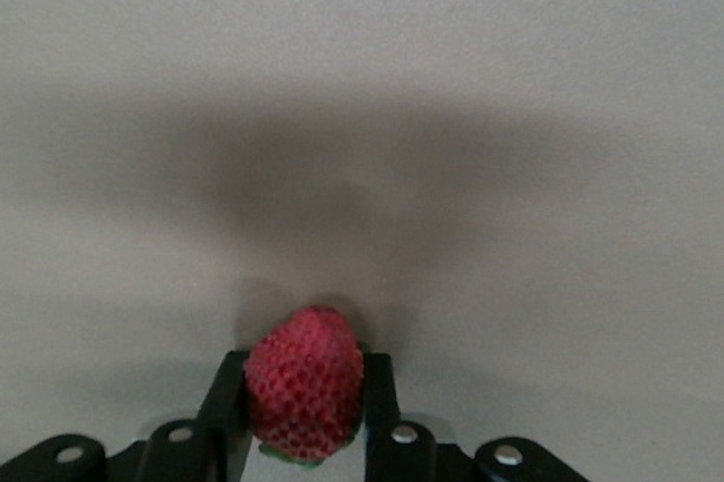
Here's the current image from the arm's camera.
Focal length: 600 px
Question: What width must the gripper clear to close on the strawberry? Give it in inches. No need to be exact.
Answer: 1

